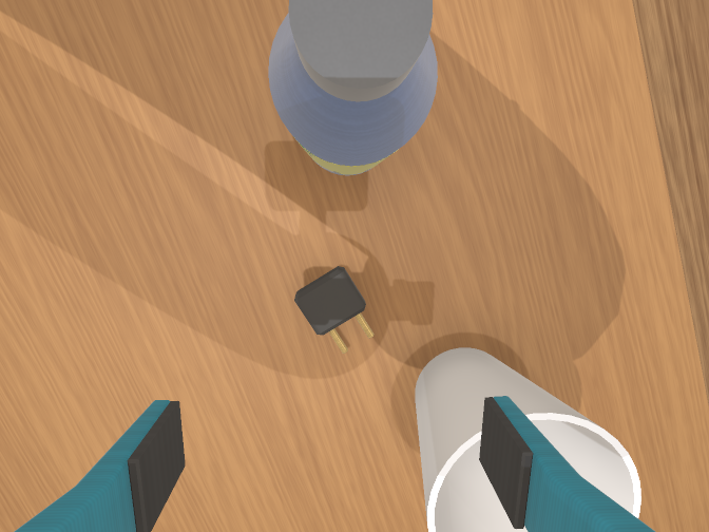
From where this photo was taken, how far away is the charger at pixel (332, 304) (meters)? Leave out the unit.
0.246
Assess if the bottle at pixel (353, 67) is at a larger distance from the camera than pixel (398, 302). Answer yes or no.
no
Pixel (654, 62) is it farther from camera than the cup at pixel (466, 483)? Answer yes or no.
yes
